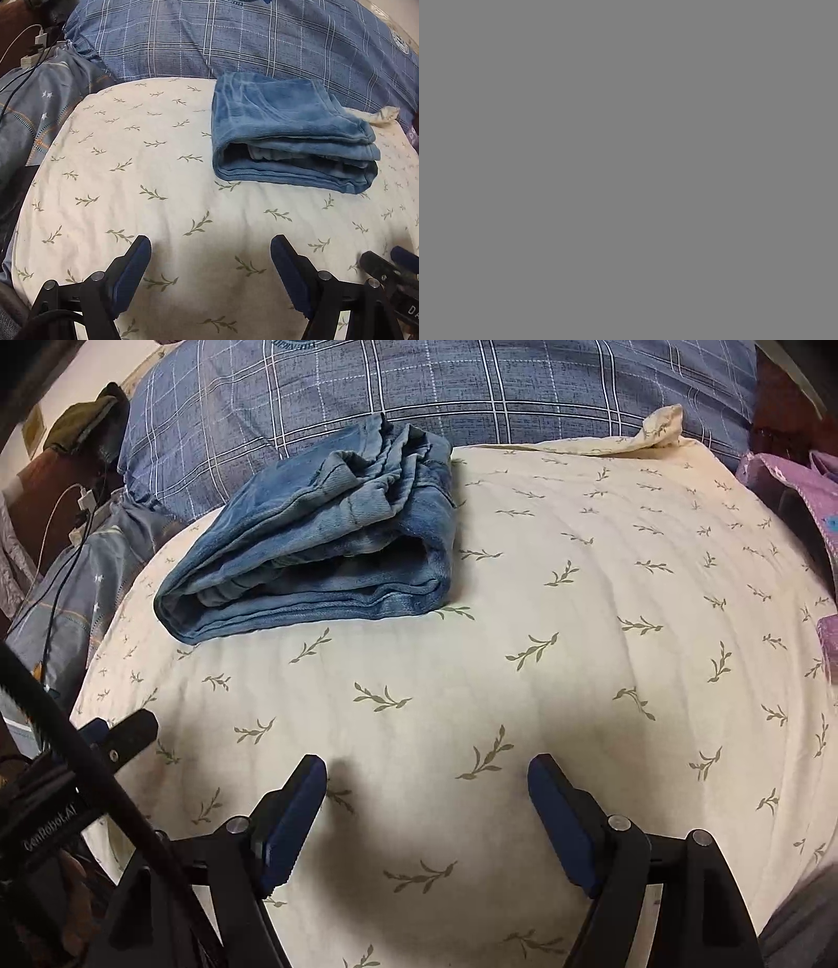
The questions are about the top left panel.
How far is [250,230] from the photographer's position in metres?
0.150

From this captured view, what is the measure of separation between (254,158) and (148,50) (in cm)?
40.7

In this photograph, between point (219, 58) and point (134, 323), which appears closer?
point (134, 323)

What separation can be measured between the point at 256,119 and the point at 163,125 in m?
0.134

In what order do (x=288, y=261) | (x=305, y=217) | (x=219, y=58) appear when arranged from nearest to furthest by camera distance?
(x=288, y=261), (x=305, y=217), (x=219, y=58)

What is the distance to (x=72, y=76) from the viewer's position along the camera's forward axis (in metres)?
0.316

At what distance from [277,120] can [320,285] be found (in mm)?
153

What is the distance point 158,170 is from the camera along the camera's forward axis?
189mm

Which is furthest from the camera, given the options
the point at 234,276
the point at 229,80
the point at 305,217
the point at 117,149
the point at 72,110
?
the point at 72,110

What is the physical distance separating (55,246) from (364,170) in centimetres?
34.9

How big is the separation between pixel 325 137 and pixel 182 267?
166mm

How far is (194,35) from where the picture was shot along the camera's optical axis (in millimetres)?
376

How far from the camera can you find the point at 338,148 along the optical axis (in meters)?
0.154

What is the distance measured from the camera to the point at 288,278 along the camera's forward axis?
0.080 metres

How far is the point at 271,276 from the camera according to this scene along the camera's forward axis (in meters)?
0.124

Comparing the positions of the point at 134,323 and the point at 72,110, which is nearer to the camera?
the point at 134,323

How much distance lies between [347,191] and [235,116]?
6.45 inches

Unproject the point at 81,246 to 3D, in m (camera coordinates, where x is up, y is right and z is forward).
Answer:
(-0.062, -0.108, 0.122)

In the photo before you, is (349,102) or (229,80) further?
(349,102)

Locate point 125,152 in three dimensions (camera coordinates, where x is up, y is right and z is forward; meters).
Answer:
(0.021, -0.099, 0.207)

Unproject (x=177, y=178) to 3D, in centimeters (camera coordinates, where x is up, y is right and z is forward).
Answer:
(-0.8, -3.1, 18.3)

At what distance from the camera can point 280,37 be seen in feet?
1.201

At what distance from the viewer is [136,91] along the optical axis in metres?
0.329
